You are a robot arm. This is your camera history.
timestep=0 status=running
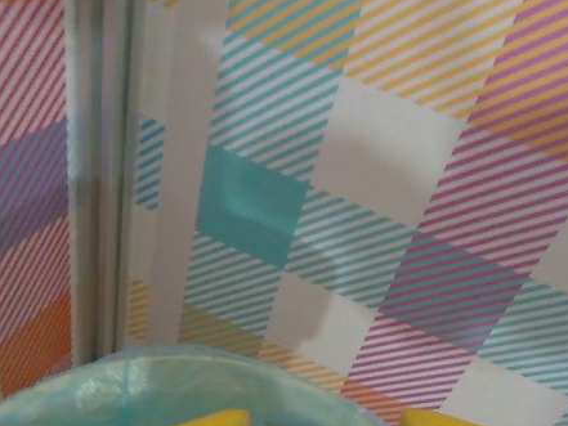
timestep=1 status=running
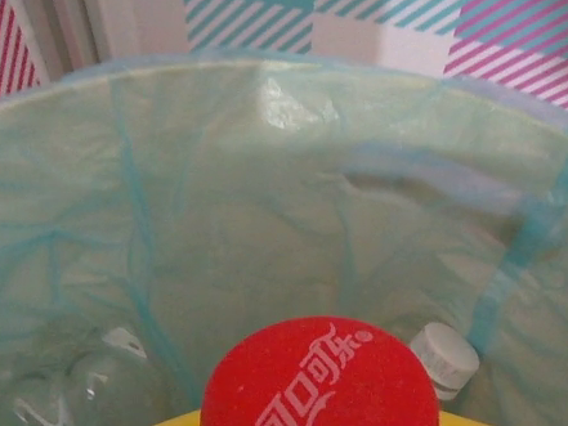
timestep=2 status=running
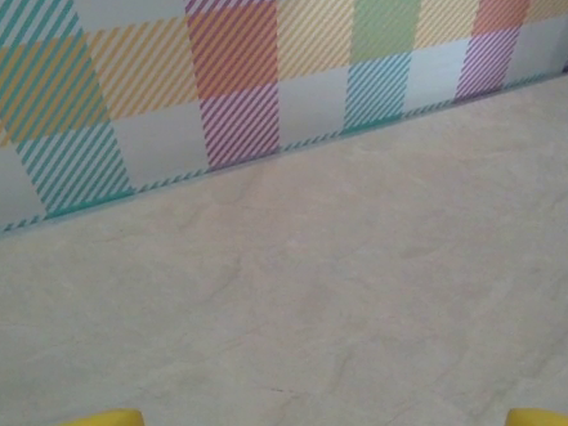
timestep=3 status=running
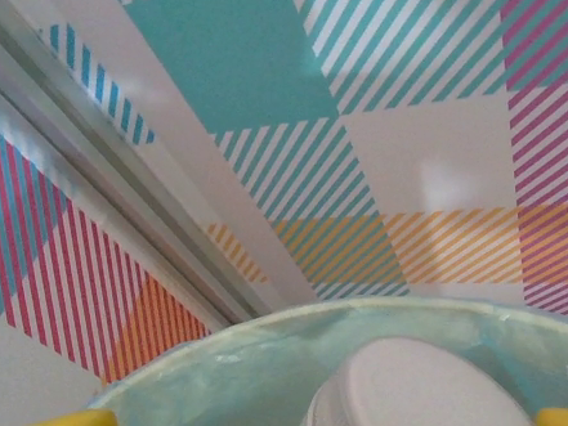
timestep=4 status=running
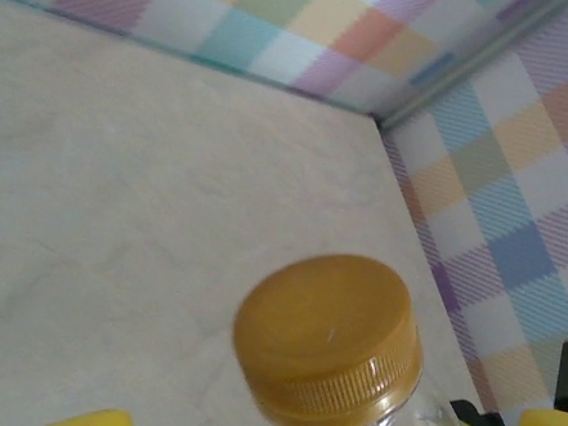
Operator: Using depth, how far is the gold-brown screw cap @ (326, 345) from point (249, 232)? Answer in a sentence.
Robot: It's about 49 cm.
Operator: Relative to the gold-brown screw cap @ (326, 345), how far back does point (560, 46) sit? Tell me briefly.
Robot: 67 cm, approximately.
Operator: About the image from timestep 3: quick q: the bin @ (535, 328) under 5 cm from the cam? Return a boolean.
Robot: False
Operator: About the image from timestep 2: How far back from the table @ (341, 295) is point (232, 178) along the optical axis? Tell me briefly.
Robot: Around 11 cm, I think.
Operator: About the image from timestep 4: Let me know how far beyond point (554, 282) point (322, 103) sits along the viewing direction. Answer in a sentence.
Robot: The gap is 13 cm.
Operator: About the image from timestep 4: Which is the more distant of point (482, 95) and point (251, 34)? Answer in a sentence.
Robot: It would be point (482, 95).
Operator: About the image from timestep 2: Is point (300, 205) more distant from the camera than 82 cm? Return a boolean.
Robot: False
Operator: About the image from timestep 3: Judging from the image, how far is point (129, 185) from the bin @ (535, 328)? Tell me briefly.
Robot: Approximately 29 cm.
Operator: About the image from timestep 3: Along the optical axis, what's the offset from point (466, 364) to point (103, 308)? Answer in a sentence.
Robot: Point (103, 308) is 27 cm farther back.
